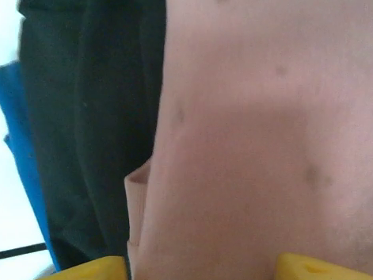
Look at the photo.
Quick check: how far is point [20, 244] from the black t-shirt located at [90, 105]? ~0.088m
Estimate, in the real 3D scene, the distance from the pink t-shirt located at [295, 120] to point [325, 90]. ~0.013m
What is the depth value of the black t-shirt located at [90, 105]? ~0.138m
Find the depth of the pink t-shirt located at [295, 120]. ~0.100m
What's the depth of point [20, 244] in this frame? ~0.163m
